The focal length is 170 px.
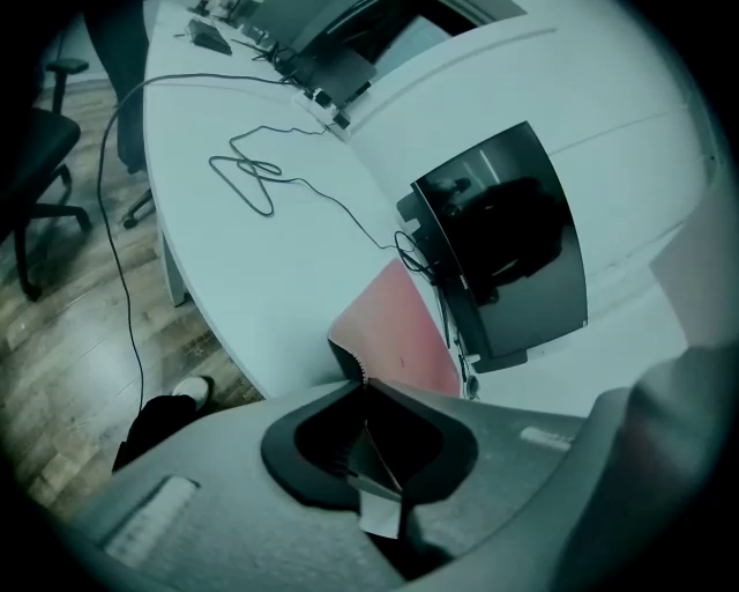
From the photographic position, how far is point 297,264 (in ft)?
0.599

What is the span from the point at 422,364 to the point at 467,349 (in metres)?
0.486

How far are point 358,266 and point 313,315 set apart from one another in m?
0.125

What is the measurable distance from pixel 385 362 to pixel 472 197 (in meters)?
0.444

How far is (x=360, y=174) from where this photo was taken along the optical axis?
47.4cm

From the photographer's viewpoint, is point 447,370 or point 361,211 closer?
point 361,211

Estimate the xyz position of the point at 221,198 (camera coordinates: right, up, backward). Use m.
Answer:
(-0.144, 0.094, -0.129)

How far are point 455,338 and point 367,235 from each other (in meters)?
0.507

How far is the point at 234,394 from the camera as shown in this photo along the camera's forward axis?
0.599 metres

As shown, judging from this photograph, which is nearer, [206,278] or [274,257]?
[206,278]

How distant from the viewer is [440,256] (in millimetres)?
557

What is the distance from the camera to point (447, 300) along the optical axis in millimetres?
622

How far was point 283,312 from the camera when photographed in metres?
0.151

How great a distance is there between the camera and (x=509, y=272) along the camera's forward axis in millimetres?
405

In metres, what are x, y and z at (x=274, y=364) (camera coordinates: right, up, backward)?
(-0.076, -0.057, -0.126)

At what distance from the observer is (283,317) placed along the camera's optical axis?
0.149 meters

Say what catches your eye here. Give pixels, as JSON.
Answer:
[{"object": "power strip", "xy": [328, 110]}]

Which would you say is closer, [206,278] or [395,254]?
[206,278]
